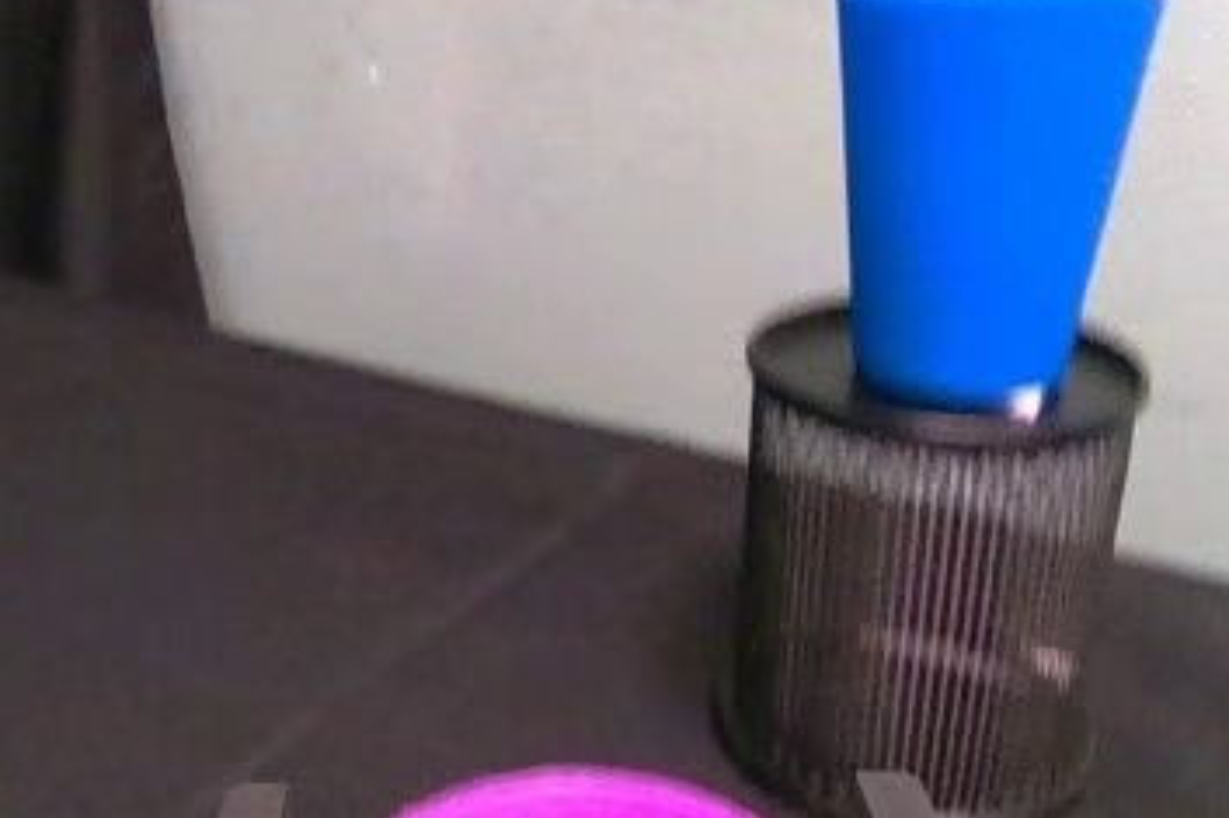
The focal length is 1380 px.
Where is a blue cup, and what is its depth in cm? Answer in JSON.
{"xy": [987, 78], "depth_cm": 25.5}
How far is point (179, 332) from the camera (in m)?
0.62
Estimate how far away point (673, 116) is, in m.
0.78
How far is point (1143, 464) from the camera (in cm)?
67.3
